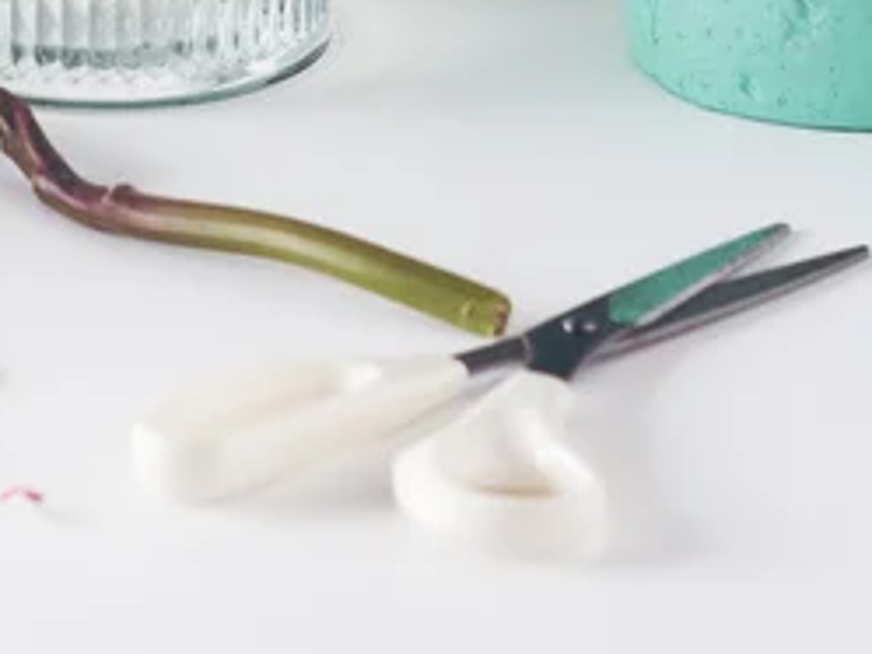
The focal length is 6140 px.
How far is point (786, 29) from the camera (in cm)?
113.6
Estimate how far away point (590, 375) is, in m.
1.044
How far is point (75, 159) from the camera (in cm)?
112.8
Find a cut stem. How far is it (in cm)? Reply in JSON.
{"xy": [54, 176], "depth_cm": 109.8}
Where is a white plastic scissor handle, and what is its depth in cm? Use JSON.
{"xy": [285, 421], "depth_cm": 100.8}
